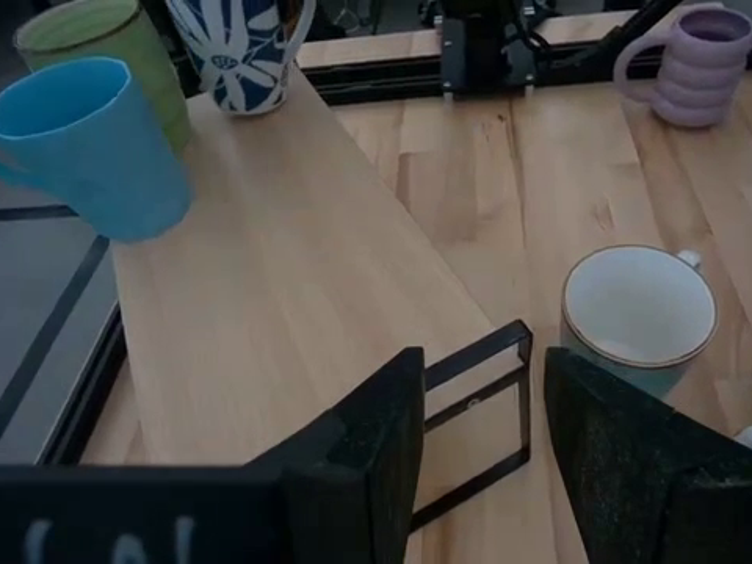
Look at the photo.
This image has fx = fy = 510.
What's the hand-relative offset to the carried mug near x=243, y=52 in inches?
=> left by 6.4, then up by 3.6, then forward by 12.5
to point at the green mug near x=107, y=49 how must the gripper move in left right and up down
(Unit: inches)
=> left by 9.9, then up by 3.6
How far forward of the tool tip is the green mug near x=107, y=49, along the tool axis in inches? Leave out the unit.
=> 11.5
